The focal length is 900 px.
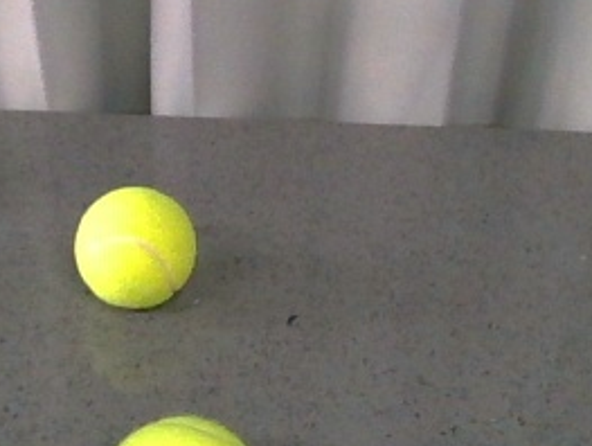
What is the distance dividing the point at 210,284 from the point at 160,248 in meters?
0.059

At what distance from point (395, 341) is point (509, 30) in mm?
325

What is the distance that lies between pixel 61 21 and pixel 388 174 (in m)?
0.272

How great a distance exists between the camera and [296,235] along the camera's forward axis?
0.577 metres

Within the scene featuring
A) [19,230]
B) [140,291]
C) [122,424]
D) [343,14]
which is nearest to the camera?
[122,424]

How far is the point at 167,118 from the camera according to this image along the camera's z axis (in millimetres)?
696

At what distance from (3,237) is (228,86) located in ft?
0.759

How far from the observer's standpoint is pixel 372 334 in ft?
1.664

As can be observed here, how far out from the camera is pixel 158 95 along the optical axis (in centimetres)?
71.6

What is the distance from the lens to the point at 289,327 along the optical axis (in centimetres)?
50.7

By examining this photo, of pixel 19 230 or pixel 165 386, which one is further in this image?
pixel 19 230

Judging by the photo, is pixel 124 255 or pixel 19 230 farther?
pixel 19 230

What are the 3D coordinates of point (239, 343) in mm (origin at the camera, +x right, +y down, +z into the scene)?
(-31, 64, 492)

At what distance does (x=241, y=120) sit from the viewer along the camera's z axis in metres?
0.699

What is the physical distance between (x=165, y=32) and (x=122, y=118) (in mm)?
76

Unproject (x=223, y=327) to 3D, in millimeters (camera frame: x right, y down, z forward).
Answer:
(-41, 57, 503)

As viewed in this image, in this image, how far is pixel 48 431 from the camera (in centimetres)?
43.2

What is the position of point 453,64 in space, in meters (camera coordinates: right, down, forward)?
(0.122, -0.125, 0.706)

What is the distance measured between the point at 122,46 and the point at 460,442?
42.0cm

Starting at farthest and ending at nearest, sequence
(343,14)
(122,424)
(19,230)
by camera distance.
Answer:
(343,14), (19,230), (122,424)

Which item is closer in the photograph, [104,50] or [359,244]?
[359,244]

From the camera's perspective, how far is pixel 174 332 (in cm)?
49.6

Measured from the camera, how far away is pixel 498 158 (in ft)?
2.209
